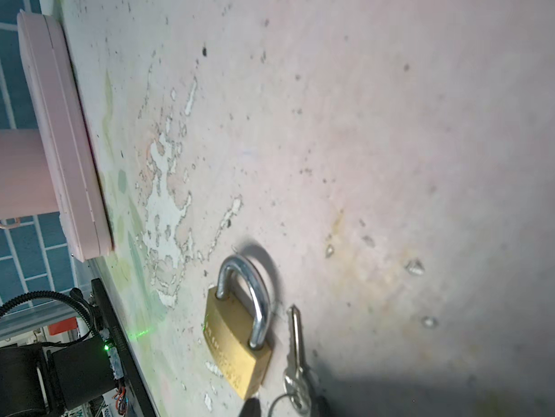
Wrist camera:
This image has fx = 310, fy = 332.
Best lateral move for the gripper to clear the brass padlock at (236, 353): right.
The displacement taking the key at (294, 330) to the brass padlock at (236, 353), expressed in the camera's left/right, up/down and forward/back, is 2.1 centimeters to the left, 1.3 centimeters down and 1.5 centimeters forward.
